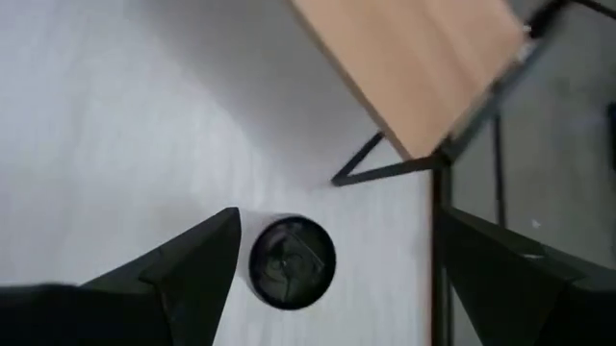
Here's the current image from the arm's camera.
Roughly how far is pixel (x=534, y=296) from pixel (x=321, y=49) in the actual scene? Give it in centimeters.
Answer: Approximately 20.2 centimeters.
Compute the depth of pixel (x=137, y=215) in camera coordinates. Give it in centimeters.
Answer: I'd estimate 29.6 centimeters.
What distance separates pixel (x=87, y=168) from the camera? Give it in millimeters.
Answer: Close to 285 millimeters.
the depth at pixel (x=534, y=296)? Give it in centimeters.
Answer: Close to 6.5 centimeters.
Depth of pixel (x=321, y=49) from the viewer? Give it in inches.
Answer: I'd estimate 8.9 inches.
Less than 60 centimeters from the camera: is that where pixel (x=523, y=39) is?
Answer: yes
